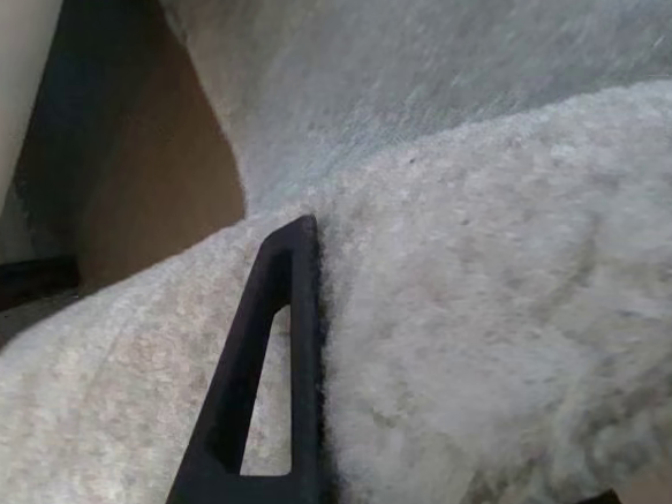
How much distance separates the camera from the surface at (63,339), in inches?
Depth: 6.4 in.

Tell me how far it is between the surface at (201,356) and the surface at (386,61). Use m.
Roughly 0.236 m.

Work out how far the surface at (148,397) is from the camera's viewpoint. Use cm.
About 14.0 cm from the camera.

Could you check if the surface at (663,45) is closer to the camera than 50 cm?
Yes.

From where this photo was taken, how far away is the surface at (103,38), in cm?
Estimated at 62.5 cm.

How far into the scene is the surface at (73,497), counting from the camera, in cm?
Maybe 14.8 cm.

